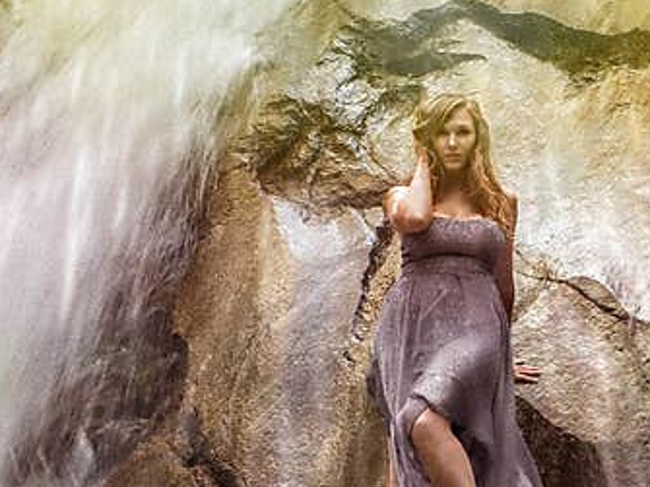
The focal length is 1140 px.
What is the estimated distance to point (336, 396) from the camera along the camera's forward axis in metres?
5.17

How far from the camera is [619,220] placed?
5.39 metres

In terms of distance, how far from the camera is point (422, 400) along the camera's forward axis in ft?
13.8

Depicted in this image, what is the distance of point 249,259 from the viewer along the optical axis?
19.1 feet

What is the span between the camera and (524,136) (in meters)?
6.01

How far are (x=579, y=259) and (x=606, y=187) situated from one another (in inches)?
20.1

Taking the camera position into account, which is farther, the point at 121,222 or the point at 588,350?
the point at 121,222

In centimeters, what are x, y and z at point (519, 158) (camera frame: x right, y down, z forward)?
(101, -44, 592)

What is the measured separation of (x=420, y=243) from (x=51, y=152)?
2819mm

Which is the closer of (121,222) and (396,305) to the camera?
(396,305)

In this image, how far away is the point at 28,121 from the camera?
6699mm

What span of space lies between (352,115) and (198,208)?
3.16ft

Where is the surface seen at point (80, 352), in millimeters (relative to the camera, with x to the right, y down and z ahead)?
(-1232, 557, 5928)

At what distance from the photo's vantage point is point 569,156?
5.83m

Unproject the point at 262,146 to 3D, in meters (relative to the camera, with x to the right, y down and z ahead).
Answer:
(-0.32, -0.51, 6.21)

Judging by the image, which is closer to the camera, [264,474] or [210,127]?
[264,474]

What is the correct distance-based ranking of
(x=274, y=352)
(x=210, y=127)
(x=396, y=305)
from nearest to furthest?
(x=396, y=305) < (x=274, y=352) < (x=210, y=127)

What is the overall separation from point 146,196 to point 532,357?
239cm

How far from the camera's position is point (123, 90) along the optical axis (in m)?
6.71

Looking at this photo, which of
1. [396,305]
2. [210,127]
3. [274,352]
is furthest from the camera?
[210,127]

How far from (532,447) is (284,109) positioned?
2.51m

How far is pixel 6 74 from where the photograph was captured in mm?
7029

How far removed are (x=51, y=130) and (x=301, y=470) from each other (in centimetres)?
265
